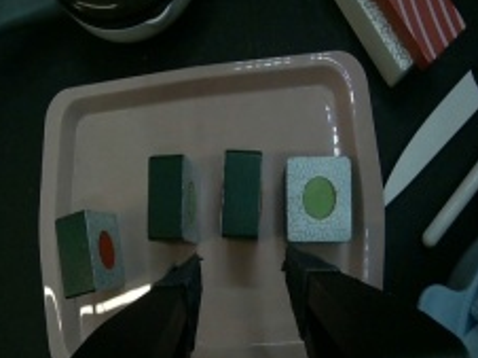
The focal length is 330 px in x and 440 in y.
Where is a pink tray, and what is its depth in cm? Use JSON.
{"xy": [208, 106], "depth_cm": 21.6}
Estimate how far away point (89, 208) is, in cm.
22.2
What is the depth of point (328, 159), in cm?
18.4
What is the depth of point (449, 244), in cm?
19.2
